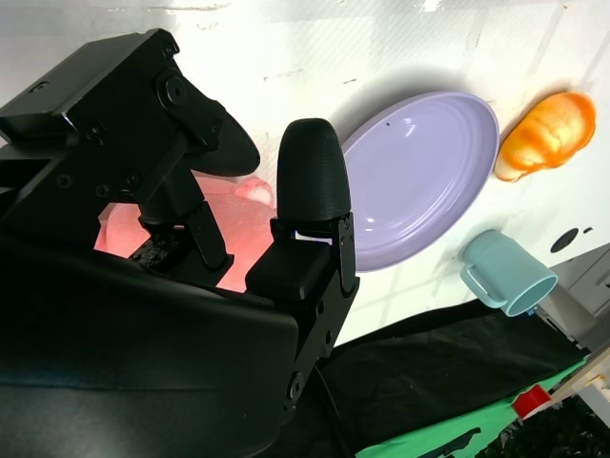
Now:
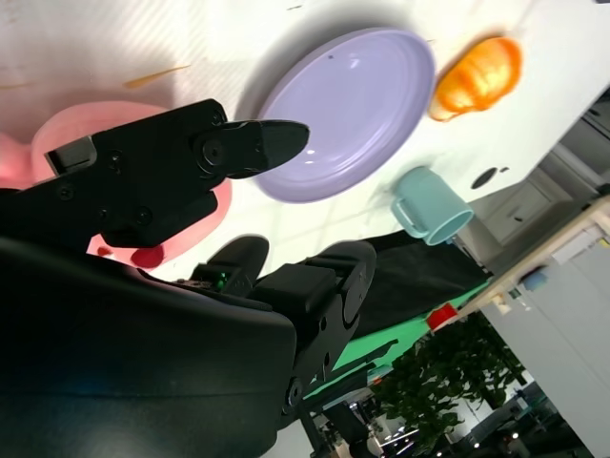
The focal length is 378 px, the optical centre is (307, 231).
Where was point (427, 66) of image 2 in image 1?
[489, 126]
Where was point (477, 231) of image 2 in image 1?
[560, 301]
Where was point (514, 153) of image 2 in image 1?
[596, 211]
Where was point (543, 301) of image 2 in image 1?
out of view
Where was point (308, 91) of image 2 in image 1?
[366, 158]
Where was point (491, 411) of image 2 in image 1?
out of view
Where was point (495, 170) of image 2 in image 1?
[576, 231]
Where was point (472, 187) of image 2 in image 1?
[552, 250]
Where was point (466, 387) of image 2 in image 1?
out of view
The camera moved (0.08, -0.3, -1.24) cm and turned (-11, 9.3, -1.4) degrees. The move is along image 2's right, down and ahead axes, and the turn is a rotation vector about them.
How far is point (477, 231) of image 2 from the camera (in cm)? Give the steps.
In image 1: (560, 301)
Lens distortion: small
Corrected for the turn = (560, 301) rotated by (11, -9.3, 1.4) degrees = (475, 230)
Parallax in x = 475 - 477 = -2 px, too small to triangulate
Depth ~ 221.5 cm
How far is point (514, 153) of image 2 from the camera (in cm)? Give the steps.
In image 1: (596, 211)
Lens distortion: small
Corrected for the turn = (596, 211) rotated by (11, -9.3, 1.4) degrees = (516, 148)
Parallax in y = 148 - 153 = -5 px, too small to triangulate
Depth ~ 69.5 cm
